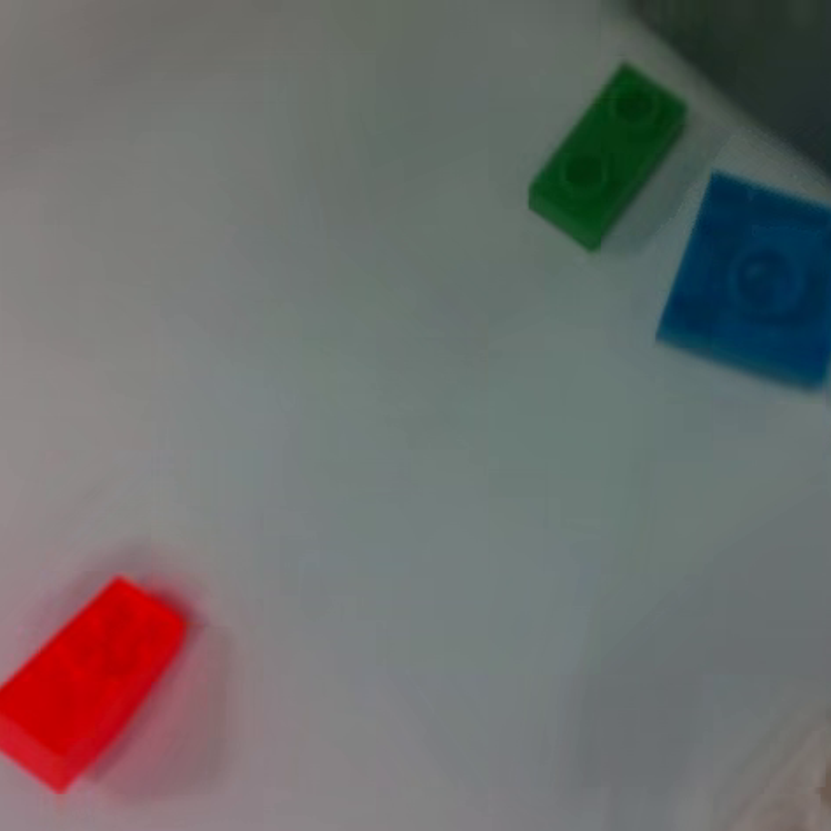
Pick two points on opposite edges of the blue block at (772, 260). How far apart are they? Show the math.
Actual span ≈ 3.4 cm
Edges: (738, 363), (794, 197)
Apparent span = sqrt((794 - 738)^2 + (363 - 197)^2) = 175 px
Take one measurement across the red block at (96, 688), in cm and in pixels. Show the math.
Actual span ≈ 2.0 cm
Edges: (49, 641), (127, 719)
Apparent span = sqrt((127 - 49)^2 + (719 - 641)^2) = 110 px
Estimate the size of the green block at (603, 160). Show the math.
Actual span ≈ 3.3 cm
Edges: (557, 225), (658, 86)
Apparent span = sqrt((658 - 557)^2 + (225 - 86)^2) = 172 px
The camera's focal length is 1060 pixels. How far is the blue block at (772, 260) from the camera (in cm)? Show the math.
Distance = focal length * actual span / apparent span = 1060 * 3.4 / 175 = 20.6 cm
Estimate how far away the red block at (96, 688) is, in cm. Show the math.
Distance = focal length * actual span / apparent span = 1060 * 2.0 / 110 = 19.3 cm
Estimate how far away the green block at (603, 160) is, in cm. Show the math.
Distance = focal length * actual span / apparent span = 1060 * 3.3 / 172 = 20.3 cm
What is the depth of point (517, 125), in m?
0.217
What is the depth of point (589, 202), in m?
0.206
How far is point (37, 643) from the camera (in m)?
0.200
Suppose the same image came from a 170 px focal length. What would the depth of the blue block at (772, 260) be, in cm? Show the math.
Distance = focal length * actual span / apparent span = 170 * 3.4 / 175 = 3.3 cm
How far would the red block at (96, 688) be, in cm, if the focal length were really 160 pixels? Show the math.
Distance = focal length * actual span / apparent span = 160 * 2.0 / 110 = 2.9 cm
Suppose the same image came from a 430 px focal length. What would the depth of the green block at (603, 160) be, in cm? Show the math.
Distance = focal length * actual span / apparent span = 430 * 3.3 / 172 = 8.2 cm
